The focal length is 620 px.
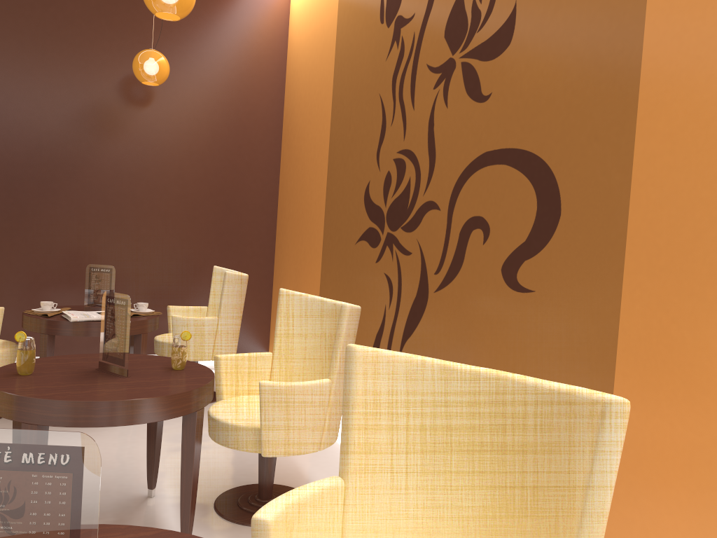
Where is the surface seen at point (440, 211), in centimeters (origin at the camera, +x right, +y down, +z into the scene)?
(41, -29, 315)

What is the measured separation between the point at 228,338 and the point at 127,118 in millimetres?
2425

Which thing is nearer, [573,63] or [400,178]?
[573,63]

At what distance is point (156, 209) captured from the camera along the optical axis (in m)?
5.82

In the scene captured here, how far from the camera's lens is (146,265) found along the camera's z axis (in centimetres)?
582

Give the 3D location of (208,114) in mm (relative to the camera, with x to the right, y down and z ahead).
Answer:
(-1441, -1481, 5957)

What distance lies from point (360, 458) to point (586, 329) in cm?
98

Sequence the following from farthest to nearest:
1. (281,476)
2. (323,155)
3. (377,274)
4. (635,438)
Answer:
(323,155), (377,274), (281,476), (635,438)

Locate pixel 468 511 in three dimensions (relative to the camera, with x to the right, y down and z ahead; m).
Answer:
(0.28, 0.62, 1.59)

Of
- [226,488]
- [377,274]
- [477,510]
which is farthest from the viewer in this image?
[377,274]

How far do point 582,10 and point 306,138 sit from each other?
345 centimetres

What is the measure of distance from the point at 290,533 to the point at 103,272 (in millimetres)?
3364

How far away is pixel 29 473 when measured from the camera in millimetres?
818

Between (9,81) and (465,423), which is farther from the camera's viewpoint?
(9,81)

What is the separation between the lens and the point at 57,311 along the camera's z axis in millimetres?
4177

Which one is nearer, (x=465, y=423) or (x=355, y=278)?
(x=465, y=423)

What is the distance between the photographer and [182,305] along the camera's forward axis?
5978mm

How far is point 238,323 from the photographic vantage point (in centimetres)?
477

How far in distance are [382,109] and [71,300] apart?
11.3 feet

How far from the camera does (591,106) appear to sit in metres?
2.17

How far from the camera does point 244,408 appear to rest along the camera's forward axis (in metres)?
2.96

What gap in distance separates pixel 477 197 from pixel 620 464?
4.28 ft

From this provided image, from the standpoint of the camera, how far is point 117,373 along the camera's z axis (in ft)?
8.42
